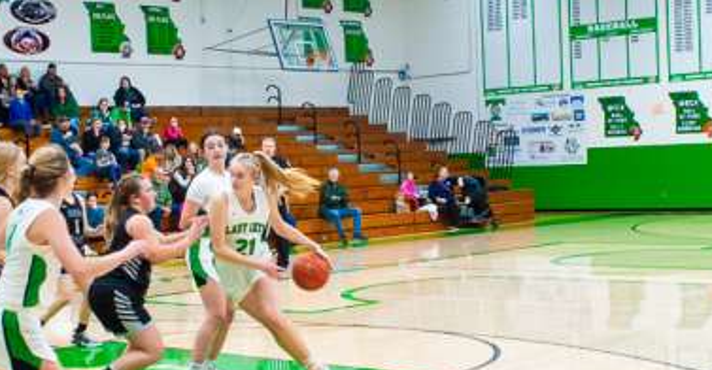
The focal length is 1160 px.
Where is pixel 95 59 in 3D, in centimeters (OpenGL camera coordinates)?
(-516, 249, -2283)

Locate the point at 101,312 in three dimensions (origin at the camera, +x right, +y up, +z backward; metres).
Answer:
(-1.53, -0.77, -6.89)

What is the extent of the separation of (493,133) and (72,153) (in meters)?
12.1

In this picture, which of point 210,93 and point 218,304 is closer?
point 218,304

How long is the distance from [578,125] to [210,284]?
20376 mm

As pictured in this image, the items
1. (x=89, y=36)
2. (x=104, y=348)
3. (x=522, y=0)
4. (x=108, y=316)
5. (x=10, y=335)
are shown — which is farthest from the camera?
(x=522, y=0)

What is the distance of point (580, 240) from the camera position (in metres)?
19.0

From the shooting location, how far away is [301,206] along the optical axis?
21.6m

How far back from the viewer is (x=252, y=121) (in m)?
24.9

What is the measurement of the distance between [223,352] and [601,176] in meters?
18.7

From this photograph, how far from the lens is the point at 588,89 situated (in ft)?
87.4

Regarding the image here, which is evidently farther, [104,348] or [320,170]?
[320,170]

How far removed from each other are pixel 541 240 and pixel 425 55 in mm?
10766

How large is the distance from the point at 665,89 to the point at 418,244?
28.6 feet

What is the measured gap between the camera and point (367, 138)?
26.8 meters

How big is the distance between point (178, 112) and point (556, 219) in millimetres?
8271

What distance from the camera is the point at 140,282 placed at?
22.9 ft

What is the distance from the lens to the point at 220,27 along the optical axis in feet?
83.1

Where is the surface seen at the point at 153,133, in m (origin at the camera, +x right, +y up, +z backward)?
(-3.86, 1.00, -22.05)

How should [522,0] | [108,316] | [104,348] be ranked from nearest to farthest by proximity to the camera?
[108,316]
[104,348]
[522,0]

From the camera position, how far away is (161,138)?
2113 cm

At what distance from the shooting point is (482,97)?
2829 cm

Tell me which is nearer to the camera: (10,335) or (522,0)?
(10,335)
